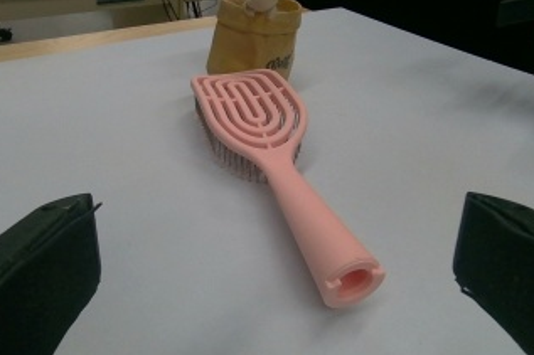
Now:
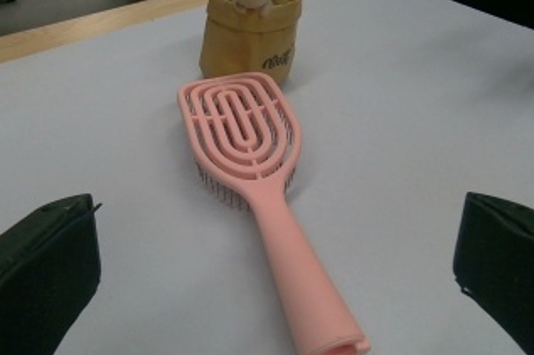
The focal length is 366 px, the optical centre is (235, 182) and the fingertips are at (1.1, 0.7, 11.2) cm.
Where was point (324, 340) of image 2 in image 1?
[342, 262]
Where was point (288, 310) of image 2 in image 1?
[305, 246]
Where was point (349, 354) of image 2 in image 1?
[363, 286]
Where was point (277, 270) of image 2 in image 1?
[292, 217]
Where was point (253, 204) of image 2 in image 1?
[265, 168]
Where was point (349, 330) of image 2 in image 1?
[364, 255]
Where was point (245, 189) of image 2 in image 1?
[256, 155]
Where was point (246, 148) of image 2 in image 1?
[257, 124]
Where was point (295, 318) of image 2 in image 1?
[313, 251]
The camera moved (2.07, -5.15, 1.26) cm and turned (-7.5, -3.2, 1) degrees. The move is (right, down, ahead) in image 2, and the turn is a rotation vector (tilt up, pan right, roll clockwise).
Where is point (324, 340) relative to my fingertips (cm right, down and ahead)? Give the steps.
In image 1: (342, 262)
Lens distortion: small
With the camera's turn undone = (342, 262) rotated by (7.5, 3.2, -1) degrees = (363, 212)
Parallax in y = 212 - 340 = -128 px
Pixels from centre = 212 - 182 = 30 px
Depth = (focal length · move down - pixels from centre · move ahead) / parallax = (366 · (-5.15) - 30 · 1.26) / (-128) = (-1884.9 - 37.8) / (-128) = -1922.7 / (-128) = 15.0 cm
Right of the camera = (x - centre x) · depth / focal length = (324 - 235) · 15.0 / 366 = 3.6 cm
Down from the camera = (y - centre y) · depth / focal length = (340 - 182) · 15.0 / 366 = 6.5 cm
Offset = (right, down, depth) - fingertips = (3.6, 6.5, 15.0) - (1.1, 0.7, 11.2) = (2.5, 5.8, 3.8) cm
Would the fingertips close on that exact spot? no
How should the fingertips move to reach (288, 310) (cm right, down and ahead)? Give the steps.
In image 1: (305, 246)
Lens distortion: small
With the camera's turn undone = (305, 246) rotated by (7.5, 3.2, -1) degrees = (326, 197)
Parallax in y = 197 - 310 = -113 px
Pixels from centre = 197 - 182 = 15 px
Depth = (focal length · move down - pixels from centre · move ahead) / parallax = (366 · (-5.15) - 15 · 1.26) / (-113) = (-1884.9 - 18.9) / (-113) = -1903.8 / (-113) = 16.8 cm
Right of the camera = (x - centre x) · depth / focal length = (288 - 235) · 16.8 / 366 = 2.4 cm
Down from the camera = (y - centre y) · depth / focal length = (310 - 182) · 16.8 / 366 = 5.9 cm
Offset = (right, down, depth) - fingertips = (2.4, 5.9, 16.8) - (1.1, 0.7, 11.2) = (1.3, 5.2, 5.6) cm
Would the fingertips close on that exact spot? no
